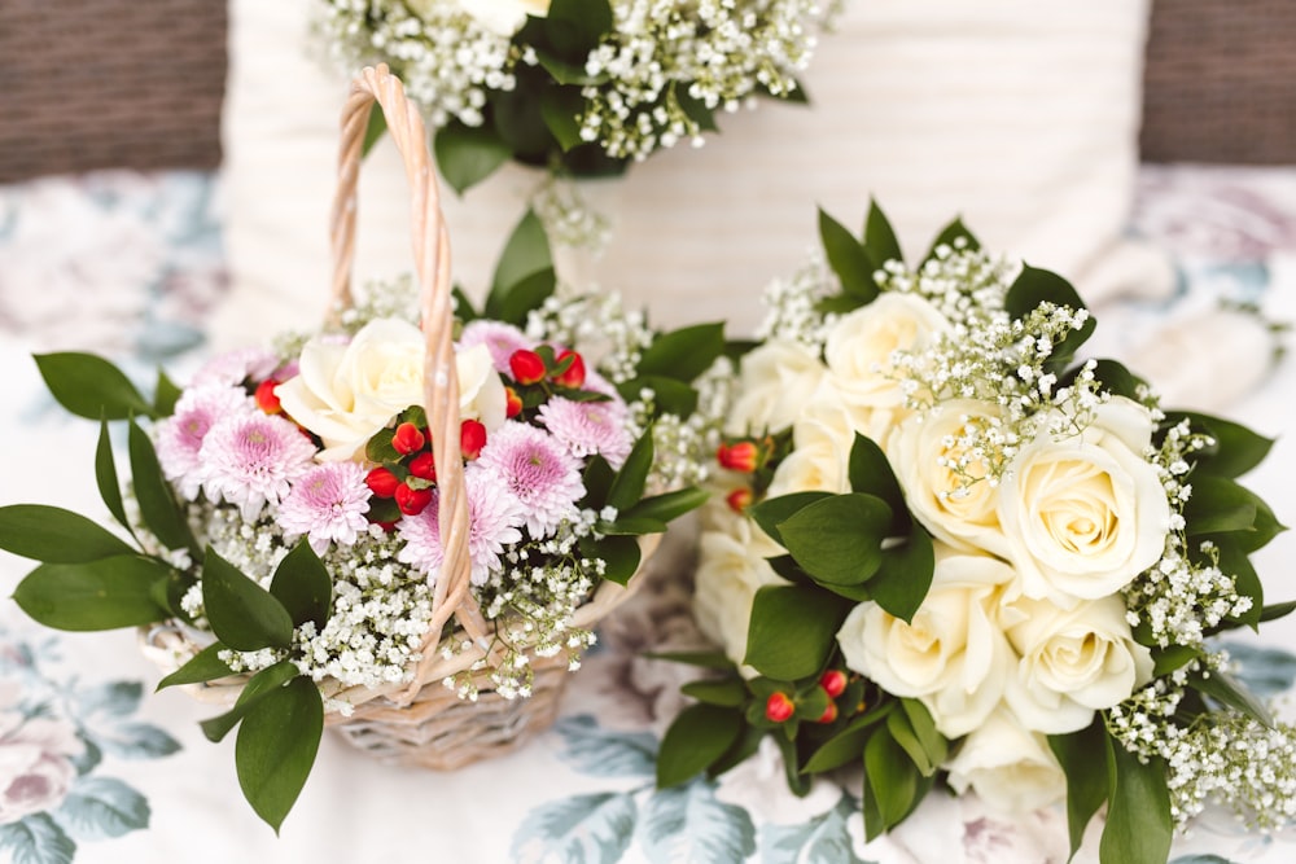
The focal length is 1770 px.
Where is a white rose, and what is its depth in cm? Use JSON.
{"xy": [379, 384], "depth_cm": 74.5}
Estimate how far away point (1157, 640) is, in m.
0.726
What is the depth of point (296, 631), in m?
0.724
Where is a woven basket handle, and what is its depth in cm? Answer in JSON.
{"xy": [433, 323], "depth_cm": 67.7}
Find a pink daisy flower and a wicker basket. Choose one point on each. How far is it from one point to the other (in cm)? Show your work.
Pink daisy flower: pixel (481, 529), depth ≈ 71.3 cm
Wicker basket: pixel (452, 609), depth ≈ 69.1 cm
Offset in the image plane ≈ 3.2 cm
Depth offset = 71.3 − 69.1 = 2.2 cm
Straight-line distance = √(offset in the image plane² + depth offset²) = √(3.2² + 2.2²) = 3.9 cm
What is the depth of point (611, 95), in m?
0.823
